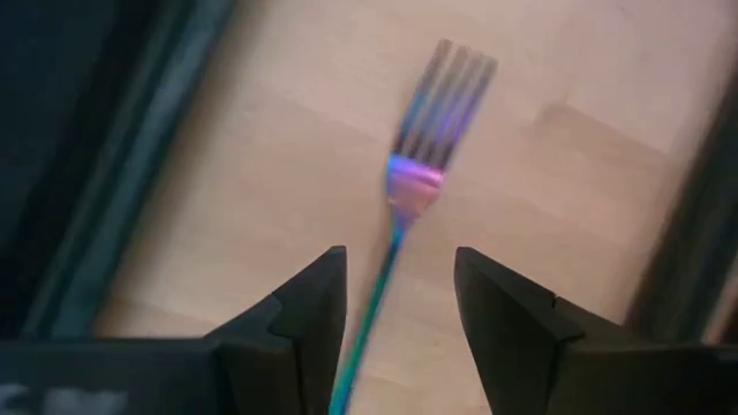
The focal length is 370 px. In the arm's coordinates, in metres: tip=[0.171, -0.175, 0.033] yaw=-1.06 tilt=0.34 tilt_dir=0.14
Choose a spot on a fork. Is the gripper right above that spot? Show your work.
Fork: at (454, 81)
Spot straight below the gripper: (380, 246)
Gap right in the image ~ 0.031 m
Gap up in the image ~ 0.070 m
Image right, in the arm's axes = (cos(yaw), sin(yaw)) = (cos(-1.06), sin(-1.06)) = (0.489, -0.872)
Image up, in the arm's axes = (-sin(yaw), cos(yaw)) = (0.872, 0.489)
Move = gap right * image right + gap up * image up = 0.031 * (0.489, -0.872) + 0.070 * (0.872, 0.489) = (0.076, 0.007) m
New position = tip + move = (0.171, -0.175) + (0.076, 0.007) = (0.247, -0.168) m
Distance to move = sqrt(0.076**2 + 0.007**2) = 0.076 m
Lined up (within 0.02 m)? 0.076 >= 0.02, so no
